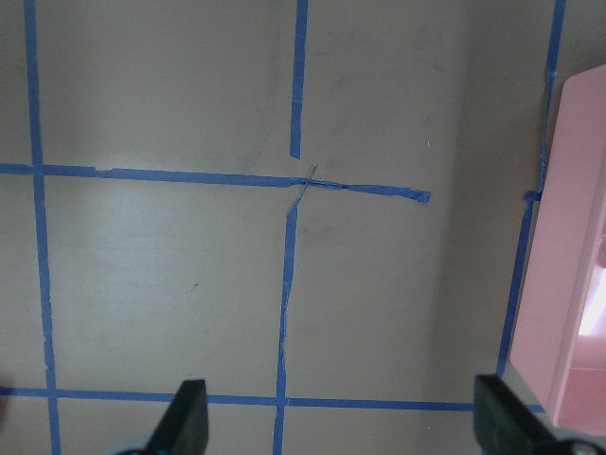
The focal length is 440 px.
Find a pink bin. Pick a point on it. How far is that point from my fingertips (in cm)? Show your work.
Where the fingertips would meet: at (337, 387), depth ~ 16.0 cm
Pink bin: at (559, 351), depth ~ 37.8 cm
Ahead = object depth - fingertip depth = 37.8 - 16.0 = 21.8 cm
Right of the fingertips ~ 20.8 cm
Down from the fingertips ~ 4.7 cm
Straight-line distance = sqrt(ahead**2 + right**2 + down**2) = sqrt(21.8**2 + 20.8**2 + 4.7**2) = 30.5 cm
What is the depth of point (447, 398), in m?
0.48
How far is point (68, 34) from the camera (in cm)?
39.2
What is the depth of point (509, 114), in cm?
41.9
